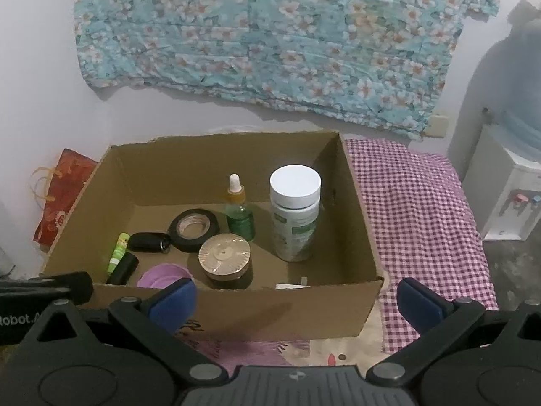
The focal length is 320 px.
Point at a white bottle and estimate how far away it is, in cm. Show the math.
Location: (295, 213)
Edges: (270, 213), (319, 213)
Apparent size = 319 − 270 = 49 px
True size ≈ 4.8 cm
Distance from the camera = focal length × true size / apparent size = 320 × 4.8 / 49 = 31.3 cm
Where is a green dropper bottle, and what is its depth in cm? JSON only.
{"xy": [239, 209], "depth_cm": 34.6}
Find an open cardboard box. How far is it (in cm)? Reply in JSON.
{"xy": [233, 319], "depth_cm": 24.7}
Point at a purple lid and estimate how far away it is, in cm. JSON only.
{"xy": [162, 277], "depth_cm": 31.9}
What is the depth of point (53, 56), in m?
0.67
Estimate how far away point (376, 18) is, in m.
0.74
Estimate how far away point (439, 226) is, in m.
0.40
